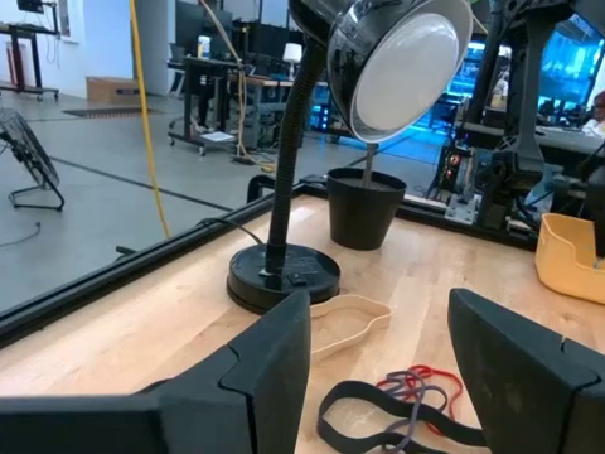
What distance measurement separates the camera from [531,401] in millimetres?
66

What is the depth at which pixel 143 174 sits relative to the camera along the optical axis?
141.59 inches

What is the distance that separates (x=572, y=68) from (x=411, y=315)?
11.943ft

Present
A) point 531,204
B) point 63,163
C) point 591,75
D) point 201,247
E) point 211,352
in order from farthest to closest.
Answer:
point 63,163 → point 591,75 → point 531,204 → point 201,247 → point 211,352

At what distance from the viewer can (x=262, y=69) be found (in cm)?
453.2

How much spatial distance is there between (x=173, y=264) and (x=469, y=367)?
0.448 metres

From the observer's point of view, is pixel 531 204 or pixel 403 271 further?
pixel 531 204

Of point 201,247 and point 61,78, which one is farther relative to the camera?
point 61,78

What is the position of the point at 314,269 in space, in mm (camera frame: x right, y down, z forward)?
(15, 48, 463)

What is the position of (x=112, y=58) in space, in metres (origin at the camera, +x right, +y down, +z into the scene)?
(-2.438, -2.177, 5.516)

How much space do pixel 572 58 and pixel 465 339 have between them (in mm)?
3920

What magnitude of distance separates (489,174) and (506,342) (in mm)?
676

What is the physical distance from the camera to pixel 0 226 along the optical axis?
2.425m

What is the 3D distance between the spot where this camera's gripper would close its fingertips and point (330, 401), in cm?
22.9

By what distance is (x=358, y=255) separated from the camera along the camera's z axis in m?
0.581

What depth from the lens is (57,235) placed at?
2404 mm

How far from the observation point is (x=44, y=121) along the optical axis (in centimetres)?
499.0

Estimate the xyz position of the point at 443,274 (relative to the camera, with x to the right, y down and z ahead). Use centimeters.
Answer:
(19.6, 6.6, 55.3)

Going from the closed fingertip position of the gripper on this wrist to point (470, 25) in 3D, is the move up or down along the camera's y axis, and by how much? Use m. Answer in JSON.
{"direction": "up", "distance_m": 0.172}

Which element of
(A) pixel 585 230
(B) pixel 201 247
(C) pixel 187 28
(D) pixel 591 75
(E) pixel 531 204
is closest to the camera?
(B) pixel 201 247

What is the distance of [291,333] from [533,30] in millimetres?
732

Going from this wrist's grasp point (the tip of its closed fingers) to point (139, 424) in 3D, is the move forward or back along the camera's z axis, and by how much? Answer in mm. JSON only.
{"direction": "back", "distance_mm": 71}

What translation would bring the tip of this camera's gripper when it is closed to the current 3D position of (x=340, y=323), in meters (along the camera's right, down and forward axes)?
(0.020, 0.079, 0.309)

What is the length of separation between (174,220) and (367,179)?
92.55 inches

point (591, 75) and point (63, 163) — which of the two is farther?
point (63, 163)

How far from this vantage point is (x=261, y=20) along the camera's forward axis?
460.9cm

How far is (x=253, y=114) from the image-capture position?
4801mm
